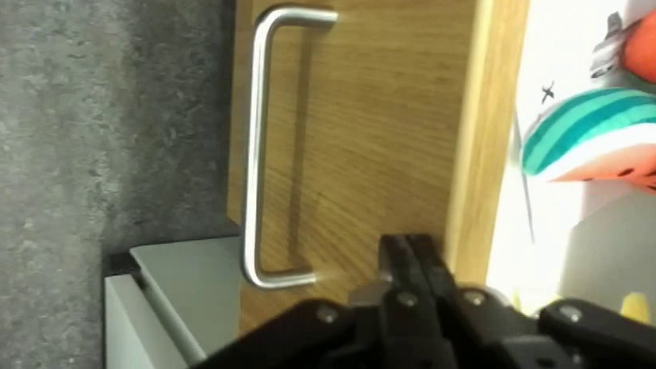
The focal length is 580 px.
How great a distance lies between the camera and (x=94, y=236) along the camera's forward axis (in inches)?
38.59

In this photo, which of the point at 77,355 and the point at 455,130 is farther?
the point at 77,355

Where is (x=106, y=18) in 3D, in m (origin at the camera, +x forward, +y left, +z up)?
(0.895, 0.345, 0.258)

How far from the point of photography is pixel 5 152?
0.876 m

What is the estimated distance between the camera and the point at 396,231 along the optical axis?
0.184 meters

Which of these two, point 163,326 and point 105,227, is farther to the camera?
point 105,227

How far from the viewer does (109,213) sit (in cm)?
98.1

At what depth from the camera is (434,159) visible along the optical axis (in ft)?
0.554

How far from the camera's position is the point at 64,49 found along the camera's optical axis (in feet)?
2.875

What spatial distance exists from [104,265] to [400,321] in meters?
0.982

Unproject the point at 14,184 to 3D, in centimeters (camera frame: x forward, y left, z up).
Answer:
(89.4, 49.5, 0.0)

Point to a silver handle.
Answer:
(255,142)

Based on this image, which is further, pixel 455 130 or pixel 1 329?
pixel 1 329

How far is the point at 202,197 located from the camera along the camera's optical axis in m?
1.056

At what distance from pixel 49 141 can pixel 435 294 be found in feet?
2.961

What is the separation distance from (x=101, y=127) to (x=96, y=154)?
0.151 ft

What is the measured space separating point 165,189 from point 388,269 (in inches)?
36.17

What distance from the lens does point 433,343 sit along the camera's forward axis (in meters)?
0.104

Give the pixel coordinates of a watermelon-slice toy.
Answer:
(614, 142)
